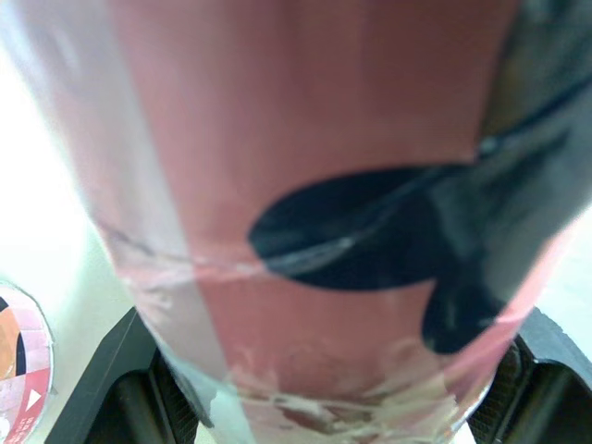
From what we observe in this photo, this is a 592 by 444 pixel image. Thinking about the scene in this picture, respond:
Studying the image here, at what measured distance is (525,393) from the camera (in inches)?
2.47

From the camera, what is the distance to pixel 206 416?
66mm

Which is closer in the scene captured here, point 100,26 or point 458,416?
point 100,26

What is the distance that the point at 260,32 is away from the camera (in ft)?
0.134

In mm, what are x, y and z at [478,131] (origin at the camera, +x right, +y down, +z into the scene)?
(25, -12, 50)

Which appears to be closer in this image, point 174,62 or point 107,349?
point 174,62

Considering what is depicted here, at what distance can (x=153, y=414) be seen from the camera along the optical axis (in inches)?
2.58

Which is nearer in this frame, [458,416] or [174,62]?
[174,62]

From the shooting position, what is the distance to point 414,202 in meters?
0.050

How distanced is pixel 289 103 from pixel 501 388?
0.062m

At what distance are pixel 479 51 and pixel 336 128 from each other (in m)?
0.021

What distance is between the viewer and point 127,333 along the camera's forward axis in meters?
0.067

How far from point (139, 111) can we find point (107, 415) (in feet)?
0.160

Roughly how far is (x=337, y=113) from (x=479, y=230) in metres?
0.029

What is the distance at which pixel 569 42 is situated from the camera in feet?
0.170

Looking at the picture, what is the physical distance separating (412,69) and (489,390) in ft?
0.194

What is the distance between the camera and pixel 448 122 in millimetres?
47

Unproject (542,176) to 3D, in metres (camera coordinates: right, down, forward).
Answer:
(0.042, -0.008, 0.061)

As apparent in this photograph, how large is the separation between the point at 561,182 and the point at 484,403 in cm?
4.3

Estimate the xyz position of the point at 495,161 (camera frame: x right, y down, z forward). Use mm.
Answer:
(29, -9, 53)

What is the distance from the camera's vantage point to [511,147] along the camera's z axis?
0.054m
